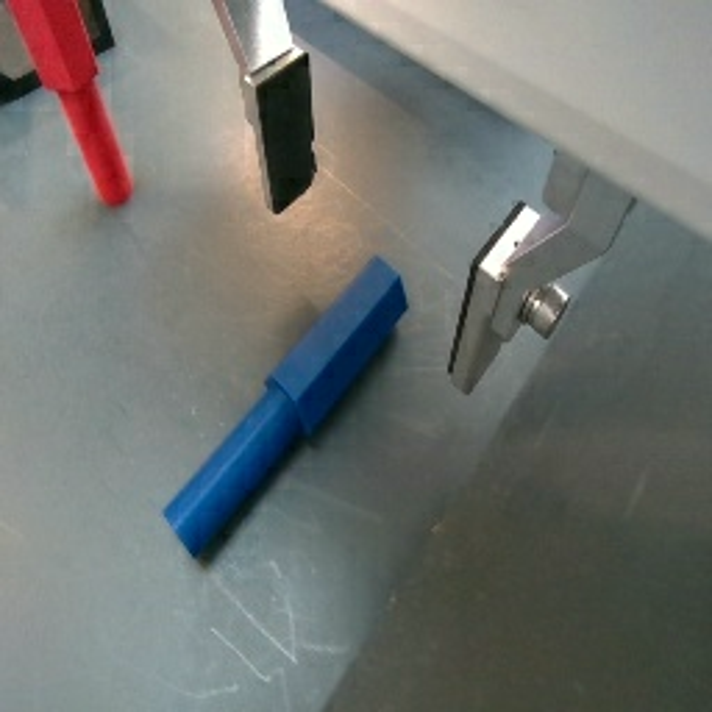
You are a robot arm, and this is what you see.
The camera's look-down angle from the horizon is 56°.
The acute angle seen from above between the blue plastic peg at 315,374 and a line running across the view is 47°.
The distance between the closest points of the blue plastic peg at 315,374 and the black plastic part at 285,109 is 35 millimetres.
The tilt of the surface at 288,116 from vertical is 6°.
